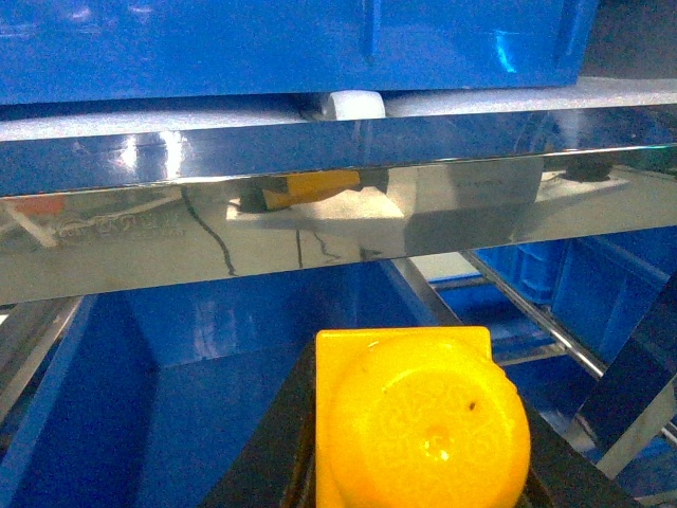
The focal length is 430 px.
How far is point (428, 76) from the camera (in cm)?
18.2
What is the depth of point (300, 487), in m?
0.066
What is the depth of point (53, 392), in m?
0.350
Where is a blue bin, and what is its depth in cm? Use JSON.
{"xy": [264, 42], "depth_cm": 17.4}
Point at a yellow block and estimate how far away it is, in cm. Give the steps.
Pixel: (420, 417)
Edge pixels: (316, 416), (526, 416)
Apparent size = 526 − 316 = 210 px
Real size ≈ 3.2 cm
Distance = focal length × real size / apparent size = 430 × 3.2 / 210 = 6.6 cm
